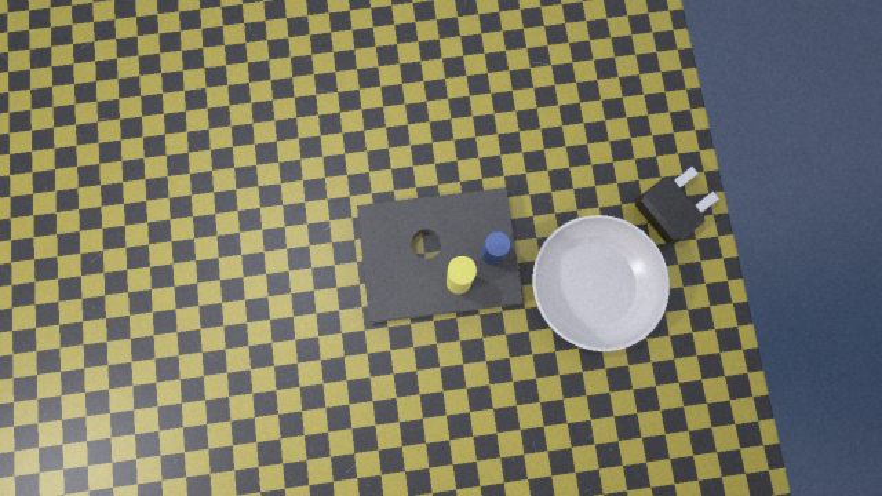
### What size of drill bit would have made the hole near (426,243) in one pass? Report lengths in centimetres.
2.0

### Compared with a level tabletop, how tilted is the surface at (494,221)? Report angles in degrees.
0

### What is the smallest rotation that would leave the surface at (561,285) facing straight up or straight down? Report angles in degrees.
0

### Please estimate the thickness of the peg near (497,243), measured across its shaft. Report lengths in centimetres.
1.5

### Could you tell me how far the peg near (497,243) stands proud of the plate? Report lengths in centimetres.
3.8

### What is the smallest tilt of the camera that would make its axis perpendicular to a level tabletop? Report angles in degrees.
10

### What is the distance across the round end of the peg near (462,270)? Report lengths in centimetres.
1.6

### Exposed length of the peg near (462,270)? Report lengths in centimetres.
5.9

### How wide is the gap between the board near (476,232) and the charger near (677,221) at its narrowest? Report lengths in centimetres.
8.8

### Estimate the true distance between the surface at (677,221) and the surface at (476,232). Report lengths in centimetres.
13.3

